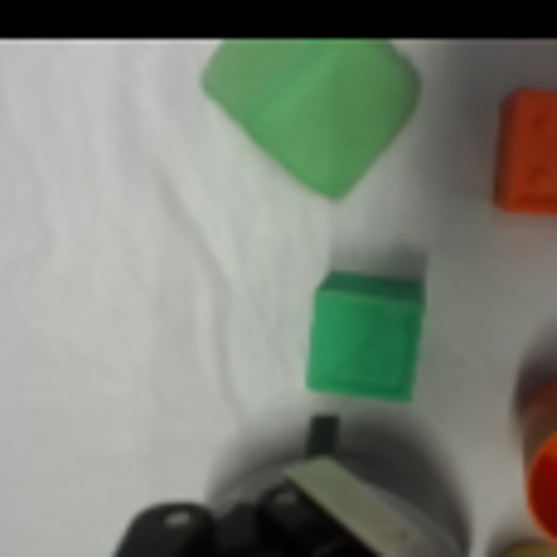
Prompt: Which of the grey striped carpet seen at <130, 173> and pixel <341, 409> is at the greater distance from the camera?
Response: not found

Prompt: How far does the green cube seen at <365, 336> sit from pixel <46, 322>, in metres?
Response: 0.210 meters

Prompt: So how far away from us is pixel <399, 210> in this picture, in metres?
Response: 0.335 meters

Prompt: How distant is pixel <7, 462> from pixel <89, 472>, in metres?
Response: 0.056 meters

